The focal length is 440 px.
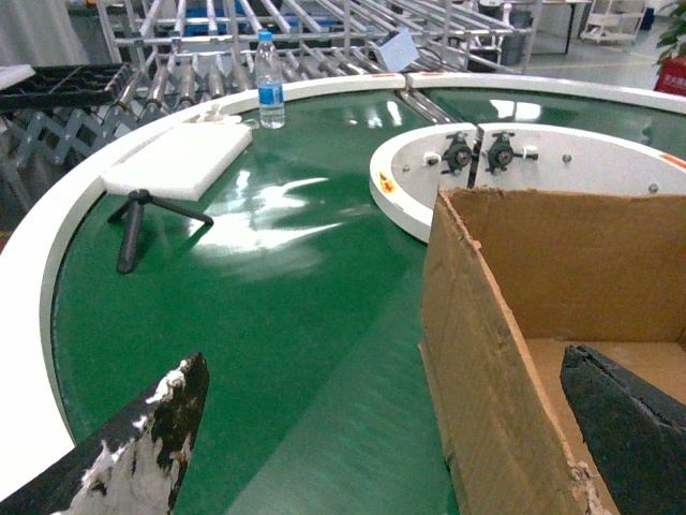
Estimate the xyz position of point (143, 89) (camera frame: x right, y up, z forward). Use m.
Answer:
(-0.755, 0.641, 1.540)

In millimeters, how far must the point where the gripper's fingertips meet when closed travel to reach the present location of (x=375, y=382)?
370

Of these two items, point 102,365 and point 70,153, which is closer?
point 102,365

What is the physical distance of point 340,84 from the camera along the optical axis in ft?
4.508

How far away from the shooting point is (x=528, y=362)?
0.701 ft

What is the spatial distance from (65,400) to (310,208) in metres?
0.463

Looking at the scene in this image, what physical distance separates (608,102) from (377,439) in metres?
1.436

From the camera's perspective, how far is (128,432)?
0.235 ft

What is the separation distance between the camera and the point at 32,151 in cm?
134.3

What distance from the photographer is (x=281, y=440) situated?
402 millimetres

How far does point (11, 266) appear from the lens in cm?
54.3

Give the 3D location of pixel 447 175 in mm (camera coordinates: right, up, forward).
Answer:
(228, 224, 1046)

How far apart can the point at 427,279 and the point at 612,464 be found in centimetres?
32.6

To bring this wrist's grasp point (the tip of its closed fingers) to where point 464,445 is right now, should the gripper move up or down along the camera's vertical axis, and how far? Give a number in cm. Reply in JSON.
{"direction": "down", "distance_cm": 10.6}

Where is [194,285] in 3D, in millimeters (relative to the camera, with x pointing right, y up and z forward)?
(-216, -25, 587)

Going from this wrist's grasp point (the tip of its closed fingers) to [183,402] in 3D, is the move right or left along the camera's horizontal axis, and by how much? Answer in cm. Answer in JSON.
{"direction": "left", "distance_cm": 4.2}

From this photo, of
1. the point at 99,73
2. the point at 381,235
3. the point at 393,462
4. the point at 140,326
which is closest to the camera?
the point at 393,462

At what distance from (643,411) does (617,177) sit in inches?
41.90

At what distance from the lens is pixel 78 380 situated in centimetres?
45.2

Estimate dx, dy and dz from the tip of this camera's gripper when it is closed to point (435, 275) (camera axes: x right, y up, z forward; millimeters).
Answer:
(64, 16, 282)

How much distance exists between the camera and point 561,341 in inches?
19.05

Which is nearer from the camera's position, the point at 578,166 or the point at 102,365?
the point at 102,365

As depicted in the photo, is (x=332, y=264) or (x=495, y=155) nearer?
(x=332, y=264)

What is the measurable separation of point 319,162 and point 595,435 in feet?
2.908

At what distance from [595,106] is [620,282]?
3.709 feet

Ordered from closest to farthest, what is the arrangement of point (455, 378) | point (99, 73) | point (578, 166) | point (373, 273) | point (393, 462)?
point (455, 378), point (393, 462), point (373, 273), point (578, 166), point (99, 73)

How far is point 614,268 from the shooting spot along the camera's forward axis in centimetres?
43.1
